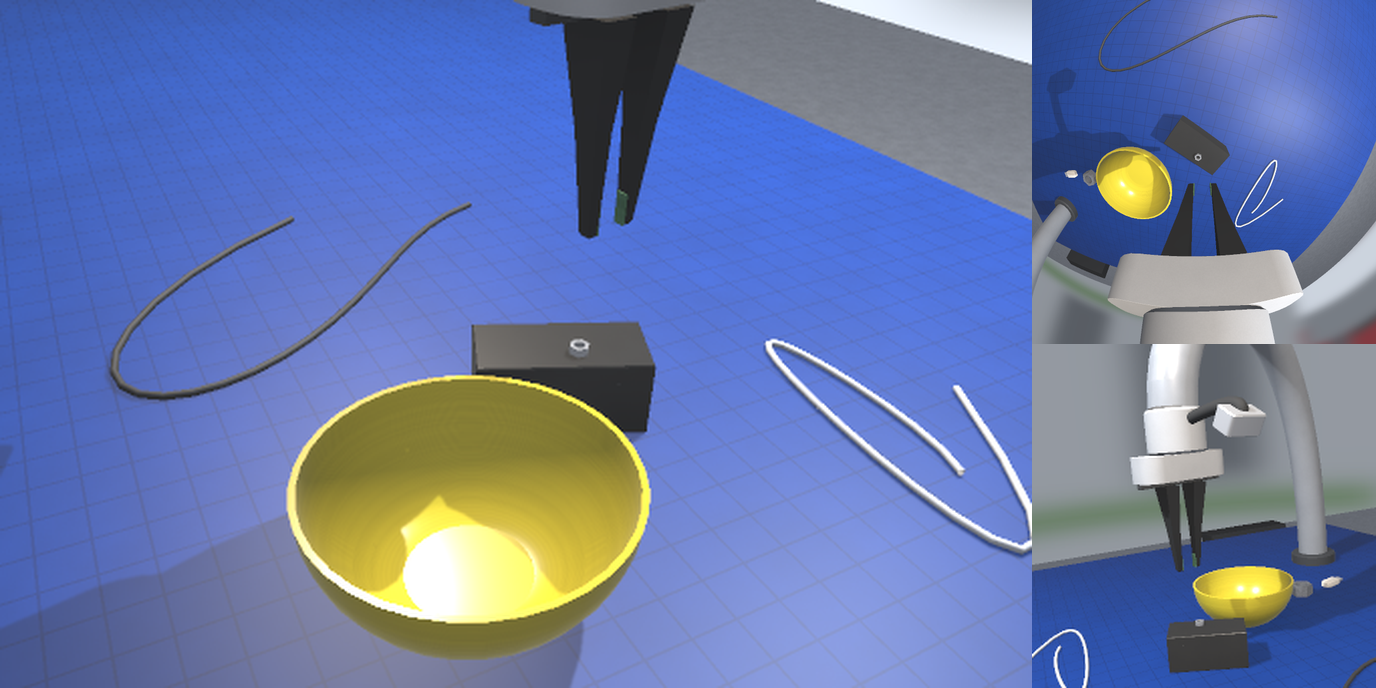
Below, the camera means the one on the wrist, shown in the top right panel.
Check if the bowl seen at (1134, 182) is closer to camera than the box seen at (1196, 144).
no
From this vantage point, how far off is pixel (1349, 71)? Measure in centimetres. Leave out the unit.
19.8
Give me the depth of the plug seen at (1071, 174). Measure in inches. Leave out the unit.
11.9
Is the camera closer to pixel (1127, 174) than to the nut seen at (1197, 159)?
no
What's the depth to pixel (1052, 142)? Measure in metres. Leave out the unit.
0.268
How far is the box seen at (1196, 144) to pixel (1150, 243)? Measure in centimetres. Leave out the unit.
35.1
